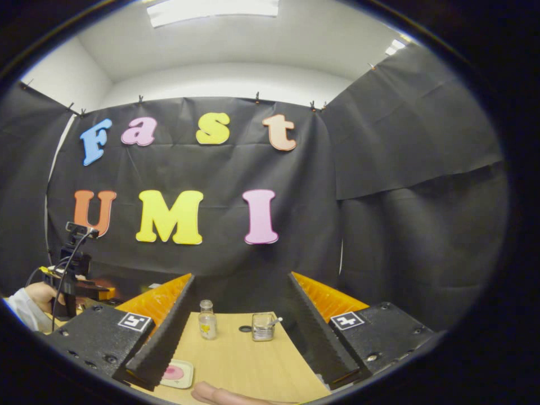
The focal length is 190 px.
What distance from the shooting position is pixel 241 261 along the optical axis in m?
0.823

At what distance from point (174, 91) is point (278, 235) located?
1618mm

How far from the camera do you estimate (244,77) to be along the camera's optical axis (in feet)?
4.704

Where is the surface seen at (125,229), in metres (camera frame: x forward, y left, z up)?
(0.708, 0.733, -0.160)

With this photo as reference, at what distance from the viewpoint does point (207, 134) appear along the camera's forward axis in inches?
36.08

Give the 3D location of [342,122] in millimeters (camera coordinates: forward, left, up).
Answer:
(959, -463, 543)

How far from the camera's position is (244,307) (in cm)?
77.9

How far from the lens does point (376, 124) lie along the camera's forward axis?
70.4cm

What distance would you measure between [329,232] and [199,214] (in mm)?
681

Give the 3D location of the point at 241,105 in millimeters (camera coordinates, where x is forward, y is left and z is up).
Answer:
(1028, 161, 721)

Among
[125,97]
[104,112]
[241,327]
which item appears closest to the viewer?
[241,327]

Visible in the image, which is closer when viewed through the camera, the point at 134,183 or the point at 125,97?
the point at 134,183

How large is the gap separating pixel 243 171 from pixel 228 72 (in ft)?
4.865

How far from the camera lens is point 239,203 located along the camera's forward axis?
2.903 feet

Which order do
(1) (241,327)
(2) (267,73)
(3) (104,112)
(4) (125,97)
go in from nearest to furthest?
(1) (241,327) → (3) (104,112) → (4) (125,97) → (2) (267,73)

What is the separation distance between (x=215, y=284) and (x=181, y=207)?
0.464 metres

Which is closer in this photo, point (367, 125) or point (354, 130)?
point (367, 125)

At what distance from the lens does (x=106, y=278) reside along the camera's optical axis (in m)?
0.580

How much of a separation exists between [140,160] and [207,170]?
40.1 centimetres

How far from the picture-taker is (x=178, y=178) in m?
0.835

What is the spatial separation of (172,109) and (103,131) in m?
0.505

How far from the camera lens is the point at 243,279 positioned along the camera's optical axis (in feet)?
2.658

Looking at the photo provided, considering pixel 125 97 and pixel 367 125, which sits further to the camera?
pixel 125 97
